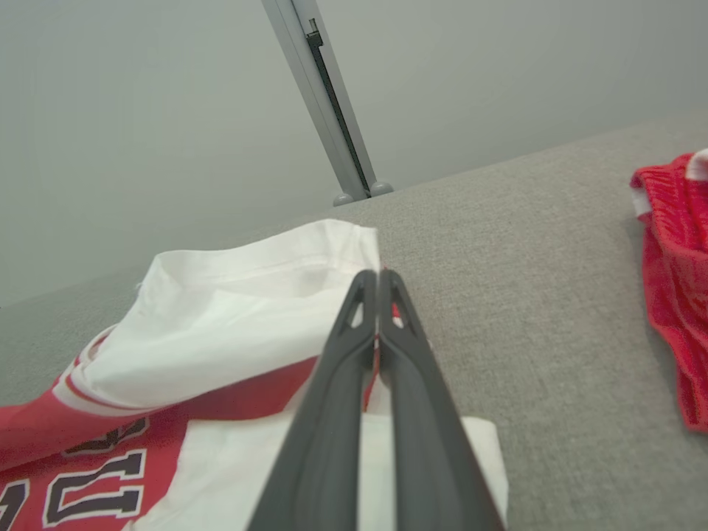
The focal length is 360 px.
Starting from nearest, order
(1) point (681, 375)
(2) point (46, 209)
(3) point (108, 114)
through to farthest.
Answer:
1. (1) point (681, 375)
2. (3) point (108, 114)
3. (2) point (46, 209)

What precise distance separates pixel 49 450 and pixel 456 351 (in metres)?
0.198

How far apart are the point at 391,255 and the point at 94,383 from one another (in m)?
0.164

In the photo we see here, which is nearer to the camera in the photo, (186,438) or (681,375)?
(681,375)

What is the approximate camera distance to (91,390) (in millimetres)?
145

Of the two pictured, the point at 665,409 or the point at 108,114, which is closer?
the point at 665,409

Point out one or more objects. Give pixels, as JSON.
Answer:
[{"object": "white sleeve", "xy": [228, 316]}]

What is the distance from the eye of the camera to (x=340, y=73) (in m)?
0.530

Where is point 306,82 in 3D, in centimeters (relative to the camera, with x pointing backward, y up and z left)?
(-54.5, 27.3, 7.1)

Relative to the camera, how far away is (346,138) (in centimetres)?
59.6

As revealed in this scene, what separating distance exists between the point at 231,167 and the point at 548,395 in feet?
2.005

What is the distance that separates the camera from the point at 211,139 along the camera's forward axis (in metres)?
0.606

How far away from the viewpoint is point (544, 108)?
519mm

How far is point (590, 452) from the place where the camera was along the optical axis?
114 mm

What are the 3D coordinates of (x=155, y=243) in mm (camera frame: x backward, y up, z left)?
(-734, 44, 385)

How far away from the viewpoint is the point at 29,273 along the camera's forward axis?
828 millimetres

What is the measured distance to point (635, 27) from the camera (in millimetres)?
440

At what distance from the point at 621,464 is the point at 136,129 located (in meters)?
0.721
